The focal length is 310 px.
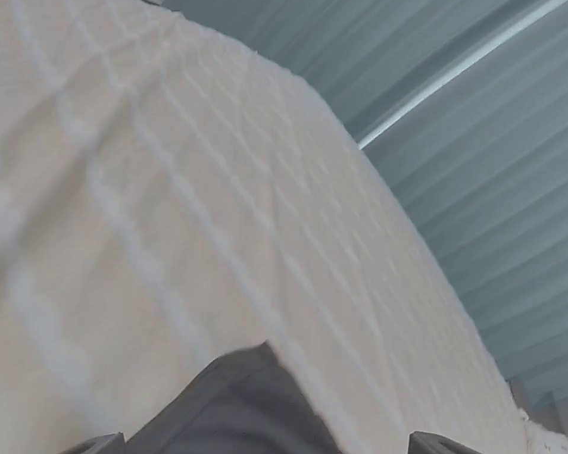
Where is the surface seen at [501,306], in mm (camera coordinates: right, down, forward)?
(1029, 333, 1253)

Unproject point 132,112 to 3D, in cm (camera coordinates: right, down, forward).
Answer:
(-13.7, -11.1, 26.6)

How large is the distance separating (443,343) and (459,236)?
881mm

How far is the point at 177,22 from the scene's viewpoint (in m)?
0.512

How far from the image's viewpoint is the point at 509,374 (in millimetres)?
1277

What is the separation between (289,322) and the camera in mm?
252

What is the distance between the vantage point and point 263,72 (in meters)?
0.725

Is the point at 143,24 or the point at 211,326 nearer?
the point at 211,326

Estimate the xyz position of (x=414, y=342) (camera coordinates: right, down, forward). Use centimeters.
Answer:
(21.0, 17.6, 44.6)

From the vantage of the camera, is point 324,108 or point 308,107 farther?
point 324,108

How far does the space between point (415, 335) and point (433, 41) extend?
1.293m

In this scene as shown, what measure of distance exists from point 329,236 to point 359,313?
4.52 inches

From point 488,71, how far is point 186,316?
1499 millimetres

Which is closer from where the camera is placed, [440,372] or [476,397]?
[440,372]

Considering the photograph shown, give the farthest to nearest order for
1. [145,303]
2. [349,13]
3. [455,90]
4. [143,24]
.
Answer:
1. [349,13]
2. [455,90]
3. [143,24]
4. [145,303]

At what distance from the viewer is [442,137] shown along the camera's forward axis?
4.144 ft

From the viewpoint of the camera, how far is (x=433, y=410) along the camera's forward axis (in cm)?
36.6

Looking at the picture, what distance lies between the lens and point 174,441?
0.410ft

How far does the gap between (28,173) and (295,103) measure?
27.17 inches

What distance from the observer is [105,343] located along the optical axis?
13.5 cm

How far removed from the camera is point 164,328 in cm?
16.5

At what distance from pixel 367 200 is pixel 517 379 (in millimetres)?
1439

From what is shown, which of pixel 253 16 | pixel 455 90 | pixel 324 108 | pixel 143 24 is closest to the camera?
pixel 143 24
